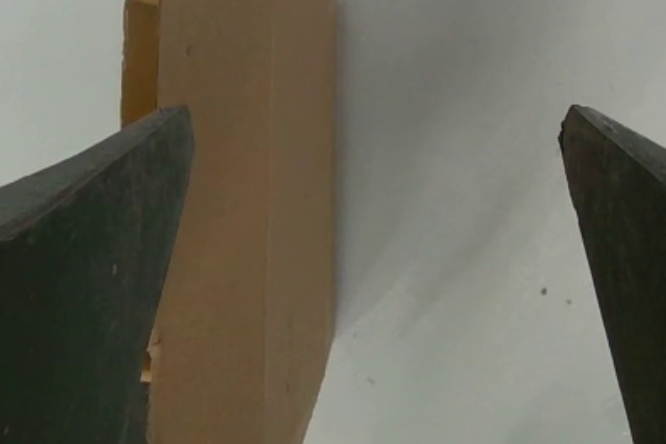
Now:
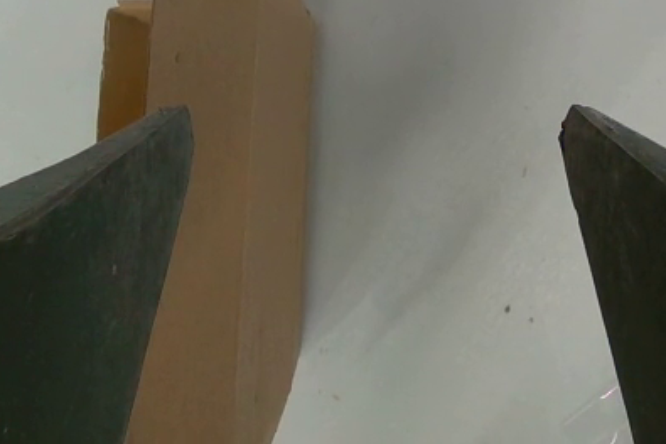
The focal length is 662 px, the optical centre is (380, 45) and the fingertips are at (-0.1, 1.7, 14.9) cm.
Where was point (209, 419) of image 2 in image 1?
[237, 415]
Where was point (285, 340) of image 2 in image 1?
[317, 328]
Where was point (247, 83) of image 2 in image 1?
[261, 72]
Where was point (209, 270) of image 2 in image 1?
[230, 266]
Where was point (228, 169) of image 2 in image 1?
[245, 162]
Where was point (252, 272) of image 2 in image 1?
[275, 266]
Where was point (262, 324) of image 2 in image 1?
[289, 316]
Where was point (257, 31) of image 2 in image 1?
[270, 18]
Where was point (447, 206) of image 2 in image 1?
[479, 188]
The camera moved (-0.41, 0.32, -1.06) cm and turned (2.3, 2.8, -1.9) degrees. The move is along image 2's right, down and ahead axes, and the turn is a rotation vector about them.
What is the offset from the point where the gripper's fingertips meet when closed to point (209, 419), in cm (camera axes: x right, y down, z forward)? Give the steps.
Match in image 1: (237, 415)
Lens distortion: small
Corrected for the turn = (237, 415) rotated by (-2.3, -2.8, 1.9) degrees = (186, 450)
Disparity in y = 450 - 419 = 31 px
Pixels from centre = 450 - 45 = 405 px
Depth = (focal length * move down - pixels from centre * move ahead) / disparity = (662 * 0.32 - 405 * (-1.06)) / 31 = (211.84 - (-429.3)) / 31 = 641.14 / 31 = 20.7 cm
Right of the camera = (x - centre x) * depth / focal length = (209 - 380) * 20.7 / 662 = -5.3 cm
Down from the camera = (y - centre y) * depth / focal length = (419 - 45) * 20.7 / 662 = 11.7 cm
From the fingertips = (right, down, depth) - fingertips = (-5.3, 11.7, 20.7) - (-0.1, 1.7, 14.9) = (-5.2, 10.0, 5.8) cm
Between the fingers? no
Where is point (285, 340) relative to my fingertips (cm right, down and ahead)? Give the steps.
Match in image 1: (317, 328)
Lens distortion: small
Corrected for the turn = (317, 328) rotated by (-2.3, -2.8, 1.9) degrees = (273, 359)
Disparity in y = 359 - 340 = 19 px
Pixels from centre = 359 - 45 = 314 px
Depth = (focal length * move down - pixels from centre * move ahead) / disparity = (662 * 0.32 - 314 * (-1.06)) / 19 = (211.84 - (-332.84)) / 19 = 544.68 / 19 = 28.7 cm
Right of the camera = (x - centre x) * depth / focal length = (285 - 380) * 28.7 / 662 = -4.1 cm
Down from the camera = (y - centre y) * depth / focal length = (340 - 45) * 28.7 / 662 = 12.8 cm
From the fingertips = (right, down, depth) - fingertips = (-4.1, 12.8, 28.7) - (-0.1, 1.7, 14.9) = (-4.0, 11.1, 13.8) cm
Between the fingers? no
